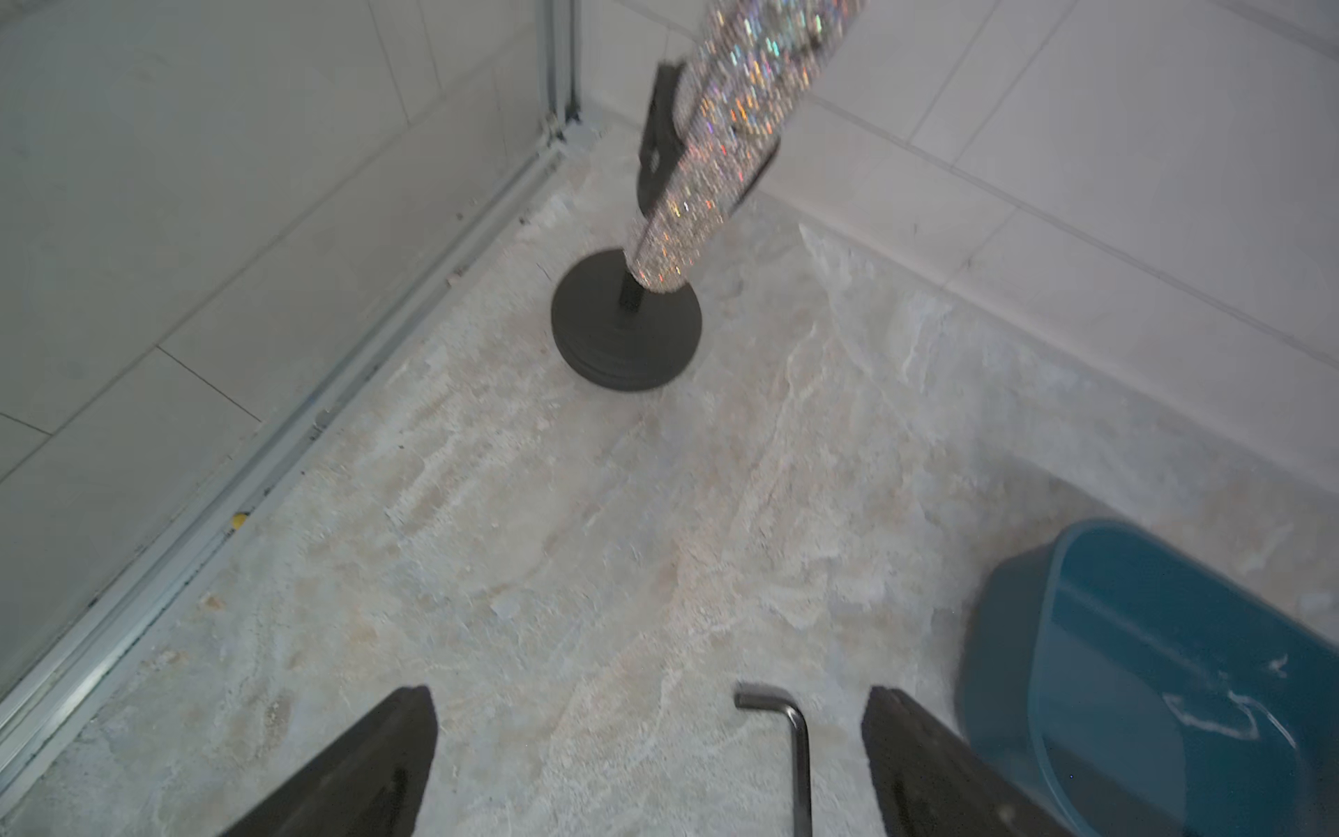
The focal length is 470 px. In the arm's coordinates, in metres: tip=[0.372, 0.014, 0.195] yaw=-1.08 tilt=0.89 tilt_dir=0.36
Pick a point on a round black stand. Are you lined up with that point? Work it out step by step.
Round black stand: pixel (625, 319)
Spot straight below the gripper: (599, 677)
Error right in the picture ≈ 0.008 m
Error up in the picture ≈ 0.214 m
Picture right, in the arm's axes = (cos(yaw), sin(yaw)) = (cos(-1.08), sin(-1.08)) = (0.471, -0.882)
Picture up, in the arm's axes = (-sin(yaw), cos(yaw)) = (0.882, 0.471)
Move = error right × picture right + error up × picture up = 0.008 × (0.471, -0.882) + 0.214 × (0.882, 0.471) = (0.193, 0.094) m
Goal = tip + move = (0.372, 0.014) + (0.193, 0.094) = (0.565, 0.108) m
Length of the move = √(0.193² + 0.094²) = 0.215 m
Lined up (within 0.02 m)? 0.215 ≥ 0.02, so no
